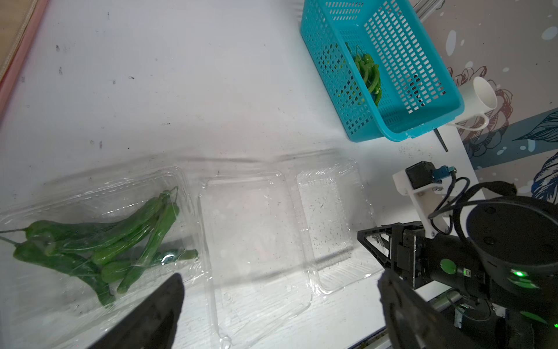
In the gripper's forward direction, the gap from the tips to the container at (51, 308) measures 64mm.
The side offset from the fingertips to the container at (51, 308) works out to 248mm to the left.
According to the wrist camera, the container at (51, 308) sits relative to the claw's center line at 133mm down.
